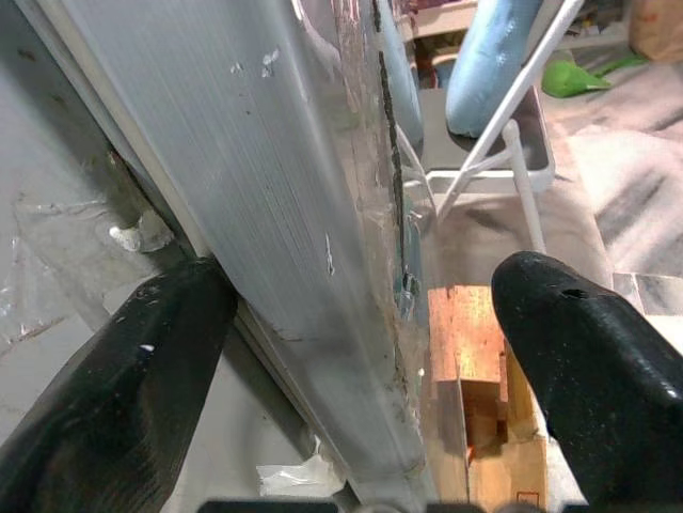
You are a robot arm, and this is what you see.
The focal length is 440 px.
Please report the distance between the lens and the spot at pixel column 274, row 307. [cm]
9.3 cm.
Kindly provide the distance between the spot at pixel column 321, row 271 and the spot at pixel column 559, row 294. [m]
0.044 m.
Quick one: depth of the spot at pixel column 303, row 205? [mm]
76 mm.
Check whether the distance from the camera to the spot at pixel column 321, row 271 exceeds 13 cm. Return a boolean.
False
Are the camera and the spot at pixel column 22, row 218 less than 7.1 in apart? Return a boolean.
True
